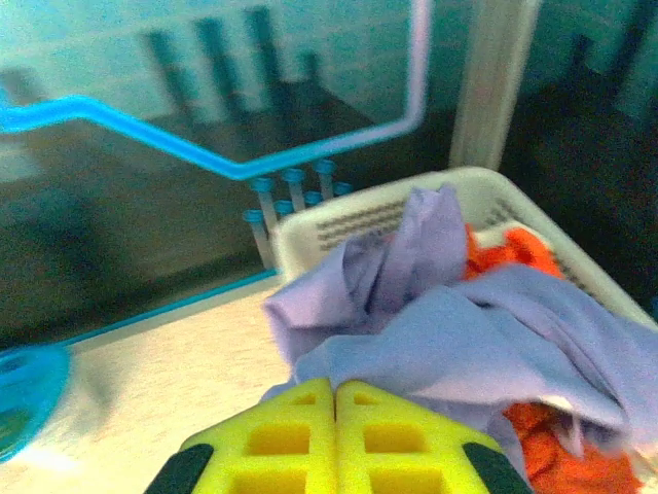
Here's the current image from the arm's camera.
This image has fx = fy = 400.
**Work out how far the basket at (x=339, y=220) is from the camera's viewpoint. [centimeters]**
Around 44.7 cm.

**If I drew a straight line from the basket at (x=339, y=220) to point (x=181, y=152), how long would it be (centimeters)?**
My estimate is 17.7 cm.

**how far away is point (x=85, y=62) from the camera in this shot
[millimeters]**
314 mm or so.

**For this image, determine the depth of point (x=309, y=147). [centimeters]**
The camera is 43.6 cm from point (x=309, y=147).

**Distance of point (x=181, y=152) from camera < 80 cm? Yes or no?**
Yes.

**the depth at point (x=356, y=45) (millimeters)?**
It's 377 mm away.

